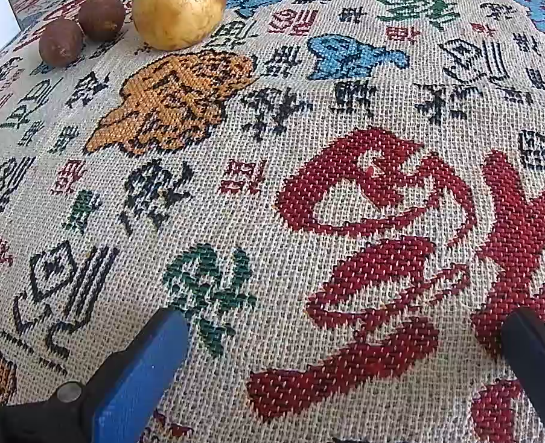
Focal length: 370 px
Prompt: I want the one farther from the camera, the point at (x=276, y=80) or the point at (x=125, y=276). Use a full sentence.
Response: Of the point at (x=276, y=80) and the point at (x=125, y=276), the one sitting further away is the point at (x=276, y=80).

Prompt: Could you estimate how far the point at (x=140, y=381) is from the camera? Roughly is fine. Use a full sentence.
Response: The point at (x=140, y=381) is at a depth of 8 cm.

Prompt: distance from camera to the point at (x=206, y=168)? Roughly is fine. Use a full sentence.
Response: Seen from the camera, the point at (x=206, y=168) lies at a depth of 16 cm.

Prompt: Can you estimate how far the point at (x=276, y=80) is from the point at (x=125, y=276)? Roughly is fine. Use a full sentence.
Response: The point at (x=276, y=80) lies at a distance from the point at (x=125, y=276) of about 12 cm.

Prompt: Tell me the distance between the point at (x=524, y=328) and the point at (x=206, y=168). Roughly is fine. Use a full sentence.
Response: The actual distance between the point at (x=524, y=328) and the point at (x=206, y=168) is close to 13 cm.

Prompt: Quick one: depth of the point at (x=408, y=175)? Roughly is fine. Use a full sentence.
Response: The point at (x=408, y=175) lies at roughly 14 cm from the camera.

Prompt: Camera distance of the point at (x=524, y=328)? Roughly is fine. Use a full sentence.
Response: The distance from the camera to the point at (x=524, y=328) comes out to 8 cm.

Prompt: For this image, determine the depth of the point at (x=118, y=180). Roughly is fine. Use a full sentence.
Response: The scene depth at the point at (x=118, y=180) is 16 cm.

